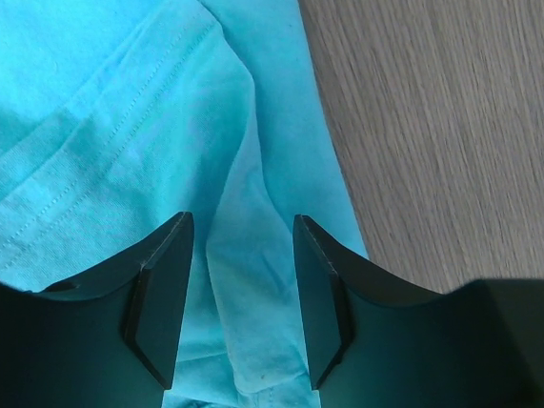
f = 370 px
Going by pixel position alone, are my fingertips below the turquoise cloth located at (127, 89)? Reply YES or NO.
YES.
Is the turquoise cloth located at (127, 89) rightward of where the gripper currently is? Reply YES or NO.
NO
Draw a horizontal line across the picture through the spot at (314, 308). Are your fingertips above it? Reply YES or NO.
YES.
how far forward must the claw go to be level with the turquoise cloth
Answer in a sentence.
I'd say 3.9 cm.
